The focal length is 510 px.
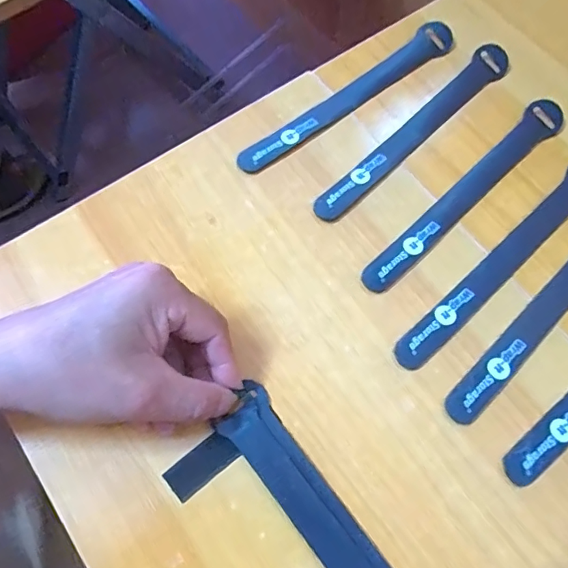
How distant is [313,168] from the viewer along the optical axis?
0.358 metres

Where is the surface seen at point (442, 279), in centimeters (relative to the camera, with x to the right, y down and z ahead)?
(10.2, -0.3, 33.0)

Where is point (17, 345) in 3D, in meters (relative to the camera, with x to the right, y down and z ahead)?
(-0.122, 0.028, 0.235)

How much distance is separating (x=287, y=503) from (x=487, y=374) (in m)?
0.139

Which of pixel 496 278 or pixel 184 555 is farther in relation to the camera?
pixel 496 278

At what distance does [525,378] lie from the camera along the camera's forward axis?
307mm

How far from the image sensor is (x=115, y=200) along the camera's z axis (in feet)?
1.139

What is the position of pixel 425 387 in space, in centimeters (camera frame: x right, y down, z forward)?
(8.4, 6.2, 30.5)

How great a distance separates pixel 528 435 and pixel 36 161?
951 mm

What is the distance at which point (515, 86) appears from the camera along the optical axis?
388 mm

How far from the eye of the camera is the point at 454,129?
37.3cm

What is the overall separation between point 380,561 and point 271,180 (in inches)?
9.55

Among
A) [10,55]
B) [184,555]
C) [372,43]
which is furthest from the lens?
[10,55]

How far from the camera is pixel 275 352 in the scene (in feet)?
1.020

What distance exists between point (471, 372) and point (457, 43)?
257 mm

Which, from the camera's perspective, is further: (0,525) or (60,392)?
(0,525)

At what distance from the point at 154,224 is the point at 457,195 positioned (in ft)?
0.683

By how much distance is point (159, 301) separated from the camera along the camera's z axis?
0.824ft

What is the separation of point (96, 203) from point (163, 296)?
133 millimetres

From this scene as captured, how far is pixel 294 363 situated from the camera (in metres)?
0.309

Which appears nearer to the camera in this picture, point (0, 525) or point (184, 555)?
point (184, 555)

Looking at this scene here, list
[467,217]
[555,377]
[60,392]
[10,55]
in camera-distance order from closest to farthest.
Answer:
[60,392] → [555,377] → [467,217] → [10,55]

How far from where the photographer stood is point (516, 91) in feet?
1.266
